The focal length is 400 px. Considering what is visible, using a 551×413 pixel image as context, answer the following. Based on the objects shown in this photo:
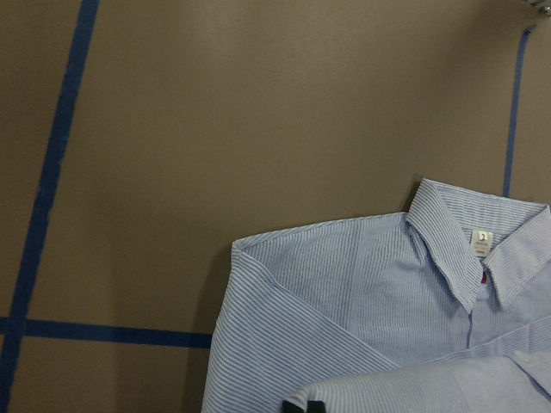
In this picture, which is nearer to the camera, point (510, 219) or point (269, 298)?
point (269, 298)

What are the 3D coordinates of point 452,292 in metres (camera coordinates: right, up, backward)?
(0.156, -0.075, -0.355)

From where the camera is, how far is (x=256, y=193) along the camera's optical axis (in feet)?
0.966

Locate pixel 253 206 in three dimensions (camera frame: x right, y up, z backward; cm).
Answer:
(-1.6, 0.2, -29.3)

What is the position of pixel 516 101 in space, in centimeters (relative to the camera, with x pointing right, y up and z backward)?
(24.9, 11.1, -41.3)

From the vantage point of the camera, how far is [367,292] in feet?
1.088

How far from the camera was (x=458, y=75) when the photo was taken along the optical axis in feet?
1.254

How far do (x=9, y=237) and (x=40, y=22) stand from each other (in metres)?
0.131

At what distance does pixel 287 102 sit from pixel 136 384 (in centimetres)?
22.4

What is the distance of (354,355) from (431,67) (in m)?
0.266

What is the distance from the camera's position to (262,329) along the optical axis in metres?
0.278

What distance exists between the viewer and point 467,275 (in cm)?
36.9

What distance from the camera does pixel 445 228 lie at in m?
0.356

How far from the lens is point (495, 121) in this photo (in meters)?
0.401

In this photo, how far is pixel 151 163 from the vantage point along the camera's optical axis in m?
0.266

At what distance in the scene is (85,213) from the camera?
0.818 ft

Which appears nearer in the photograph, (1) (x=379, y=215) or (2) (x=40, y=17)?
(2) (x=40, y=17)

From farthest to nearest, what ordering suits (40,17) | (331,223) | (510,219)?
(510,219)
(331,223)
(40,17)

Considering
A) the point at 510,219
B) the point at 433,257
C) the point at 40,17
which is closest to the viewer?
the point at 40,17

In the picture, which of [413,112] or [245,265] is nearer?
[245,265]

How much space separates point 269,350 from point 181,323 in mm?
65

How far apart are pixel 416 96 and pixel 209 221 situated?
0.220m

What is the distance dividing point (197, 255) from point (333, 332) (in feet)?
0.401
